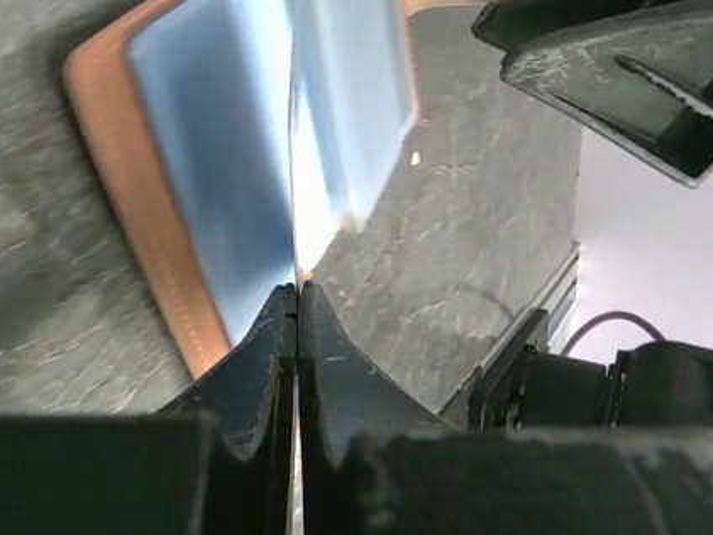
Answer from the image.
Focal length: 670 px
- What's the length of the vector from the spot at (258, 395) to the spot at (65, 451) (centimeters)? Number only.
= 6
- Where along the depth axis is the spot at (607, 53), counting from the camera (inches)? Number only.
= 8
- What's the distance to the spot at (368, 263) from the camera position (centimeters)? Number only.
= 27
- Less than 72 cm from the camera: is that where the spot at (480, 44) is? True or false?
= True
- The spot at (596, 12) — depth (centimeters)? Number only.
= 24
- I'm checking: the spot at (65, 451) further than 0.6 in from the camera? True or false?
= True
